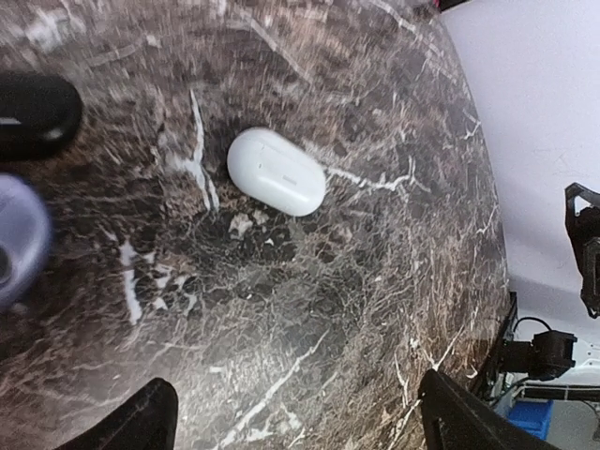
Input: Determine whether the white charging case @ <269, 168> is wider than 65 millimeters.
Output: nope
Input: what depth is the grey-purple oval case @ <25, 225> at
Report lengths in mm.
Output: 93
